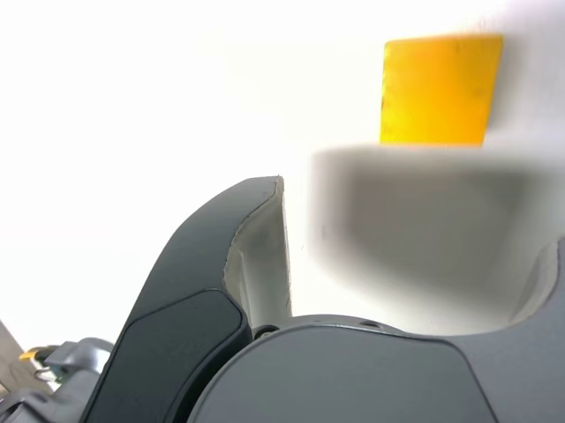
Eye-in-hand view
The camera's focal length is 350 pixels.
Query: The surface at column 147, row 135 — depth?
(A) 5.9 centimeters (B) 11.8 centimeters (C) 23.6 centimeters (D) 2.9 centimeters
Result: (C) 23.6 centimeters
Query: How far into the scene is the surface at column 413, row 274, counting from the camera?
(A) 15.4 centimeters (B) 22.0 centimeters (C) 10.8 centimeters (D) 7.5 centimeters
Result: (B) 22.0 centimeters
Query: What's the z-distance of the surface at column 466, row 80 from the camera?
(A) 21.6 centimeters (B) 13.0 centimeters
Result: (B) 13.0 centimeters
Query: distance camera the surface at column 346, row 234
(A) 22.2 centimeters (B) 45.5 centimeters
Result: (A) 22.2 centimeters
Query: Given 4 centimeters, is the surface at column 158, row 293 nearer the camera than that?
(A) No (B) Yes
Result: (A) No
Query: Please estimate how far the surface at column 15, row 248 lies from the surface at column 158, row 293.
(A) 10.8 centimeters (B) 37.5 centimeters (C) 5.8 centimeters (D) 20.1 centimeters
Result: (B) 37.5 centimeters
